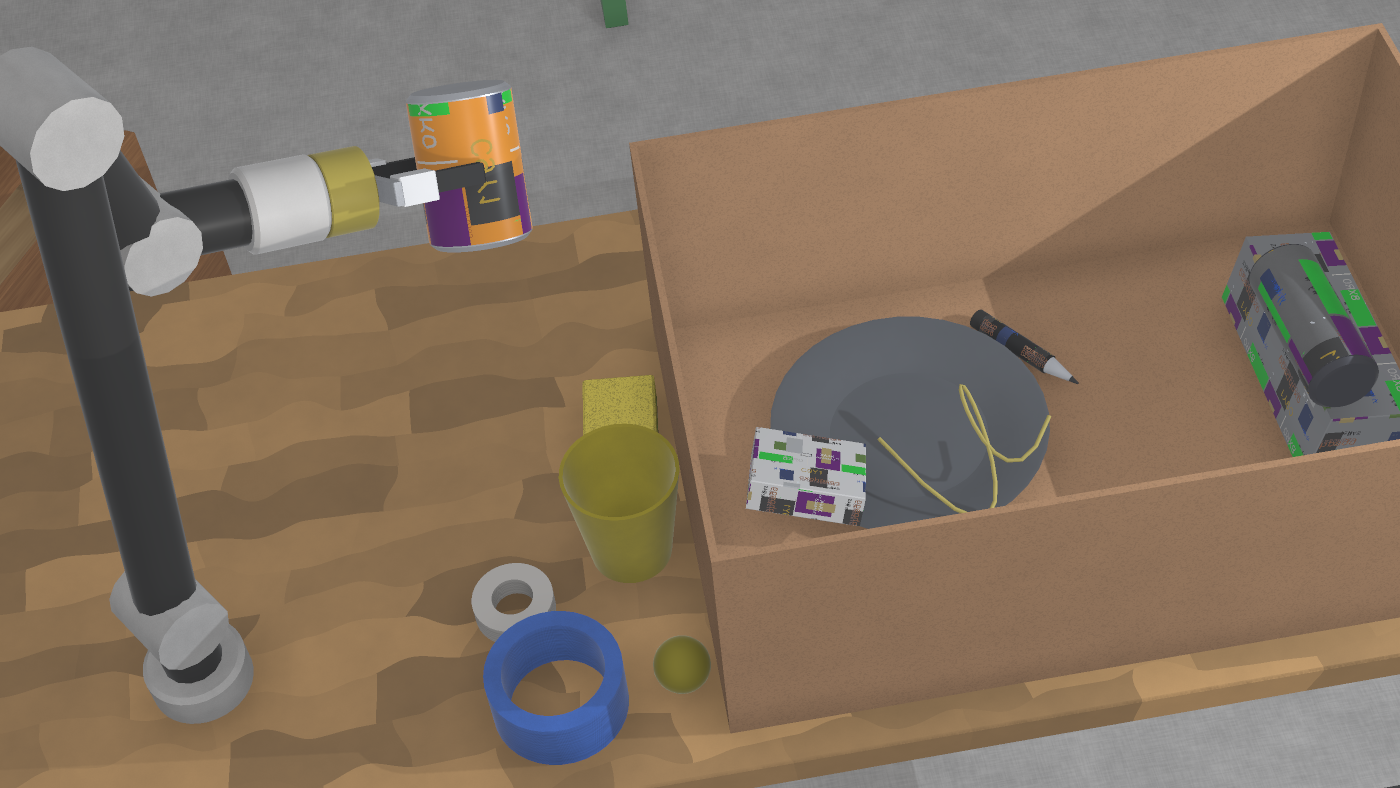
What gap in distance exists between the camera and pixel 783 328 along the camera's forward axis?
169.0 centimetres

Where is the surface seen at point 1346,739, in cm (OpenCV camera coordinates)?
(75.3, 40.3, 231.3)

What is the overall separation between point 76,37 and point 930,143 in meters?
2.133

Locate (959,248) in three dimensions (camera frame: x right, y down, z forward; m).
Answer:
(0.219, -0.123, 1.677)

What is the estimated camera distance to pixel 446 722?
1471 millimetres

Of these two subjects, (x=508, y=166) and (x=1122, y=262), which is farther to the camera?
(x=1122, y=262)

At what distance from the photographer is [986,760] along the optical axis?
2328mm

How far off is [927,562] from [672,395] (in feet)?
0.884

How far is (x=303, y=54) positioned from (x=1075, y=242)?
1.852m

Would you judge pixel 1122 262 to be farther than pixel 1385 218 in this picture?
Yes

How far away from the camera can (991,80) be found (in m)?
3.068

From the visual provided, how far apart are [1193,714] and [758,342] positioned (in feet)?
3.123

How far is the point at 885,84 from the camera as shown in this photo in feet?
10.101

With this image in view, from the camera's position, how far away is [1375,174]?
160.9 cm

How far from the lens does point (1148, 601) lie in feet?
4.593

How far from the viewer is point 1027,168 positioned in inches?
63.62

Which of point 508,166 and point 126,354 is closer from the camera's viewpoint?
point 126,354
